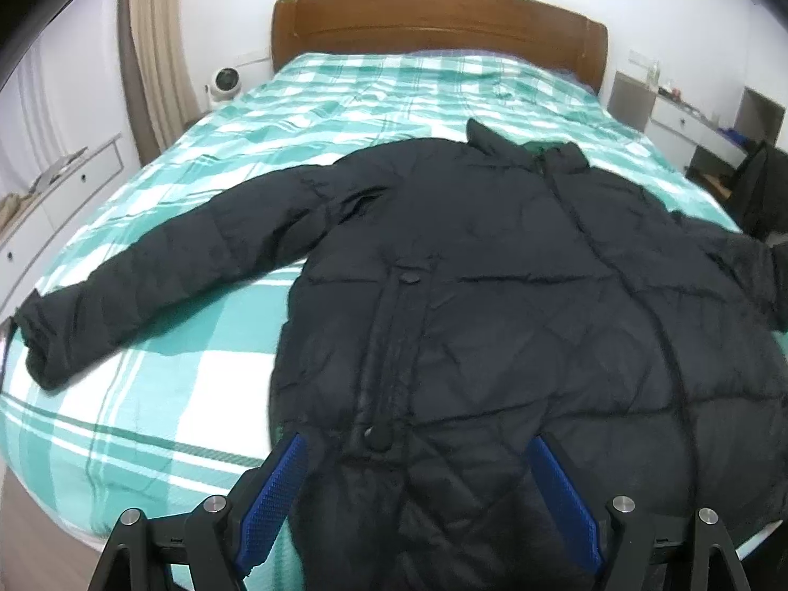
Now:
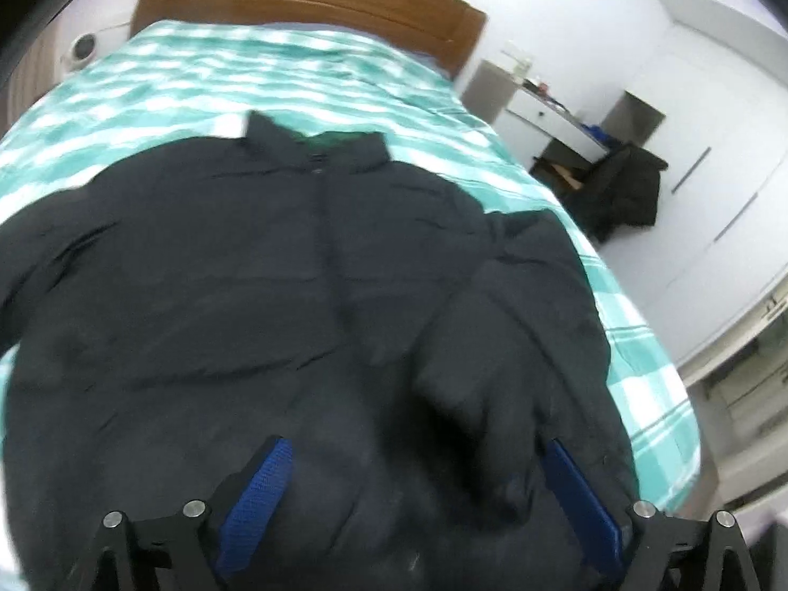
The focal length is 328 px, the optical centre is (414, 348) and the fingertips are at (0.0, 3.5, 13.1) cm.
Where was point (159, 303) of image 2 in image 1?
[465, 238]
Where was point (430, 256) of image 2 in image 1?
[646, 235]
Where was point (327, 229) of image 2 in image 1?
[569, 208]
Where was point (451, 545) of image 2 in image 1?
[703, 429]
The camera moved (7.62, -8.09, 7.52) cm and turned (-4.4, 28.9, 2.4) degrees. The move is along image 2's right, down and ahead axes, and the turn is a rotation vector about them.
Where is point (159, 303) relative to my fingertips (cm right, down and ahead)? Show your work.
Match in image 1: (465, 238)
Lens distortion: too large to triangulate
Estimated depth ≈ 16.3 cm
Right of the camera ≈ -16.5 cm
Down from the camera ≈ -2.9 cm
From the fingertips = (right, down, depth) - fingertips = (-16.5, -2.9, 16.3) - (0.0, 3.5, 13.1) = (-16.5, -6.4, 3.2) cm
If I closed now, would that point be between the fingertips? no
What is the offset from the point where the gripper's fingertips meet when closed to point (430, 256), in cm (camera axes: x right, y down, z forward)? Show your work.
Match in image 1: (646, 235)
Lens distortion: too large to triangulate
Estimated depth ≈ 30.3 cm
Right of the camera ≈ 1.5 cm
Down from the camera ≈ -8.8 cm
From the fingertips = (right, down, depth) - fingertips = (1.5, -8.8, 30.3) - (0.0, 3.5, 13.1) = (1.5, -12.3, 17.2) cm
If I closed now, would that point be between the fingertips? no
